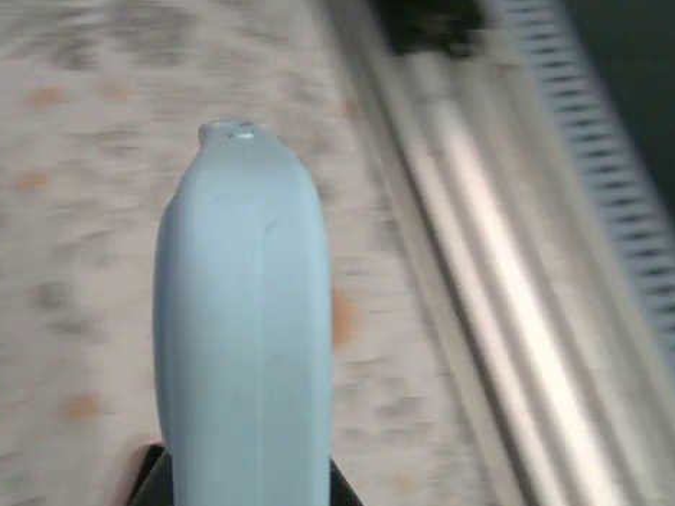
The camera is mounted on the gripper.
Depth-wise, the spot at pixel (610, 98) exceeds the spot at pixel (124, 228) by 75 millimetres.
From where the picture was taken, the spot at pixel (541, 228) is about 388 millimetres away.
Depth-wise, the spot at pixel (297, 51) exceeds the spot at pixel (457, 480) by 70 millimetres.
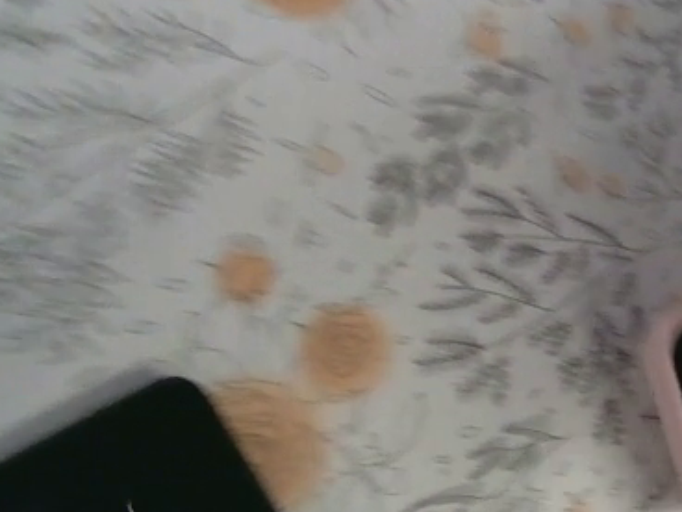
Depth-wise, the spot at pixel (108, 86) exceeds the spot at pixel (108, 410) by 39 millimetres.
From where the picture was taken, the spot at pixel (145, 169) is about 259 millimetres away.
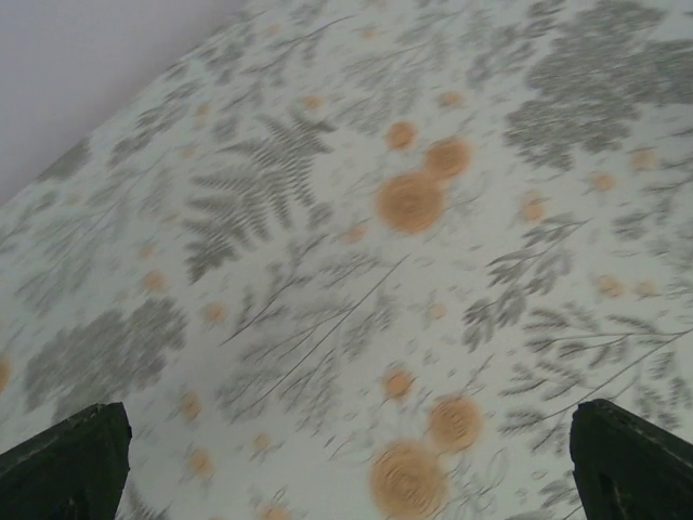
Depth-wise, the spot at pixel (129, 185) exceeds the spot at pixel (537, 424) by 126 millimetres.
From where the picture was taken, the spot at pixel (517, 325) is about 274 millimetres away.
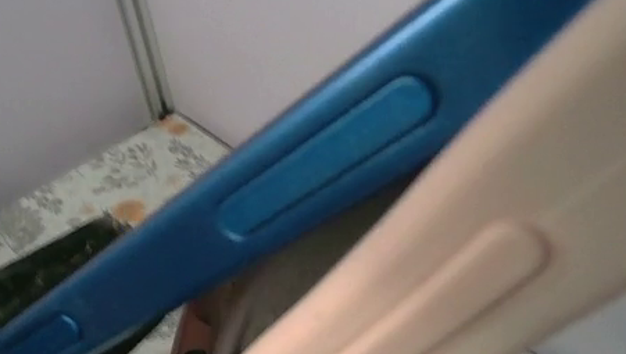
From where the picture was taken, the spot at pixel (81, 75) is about 752 millimetres away.
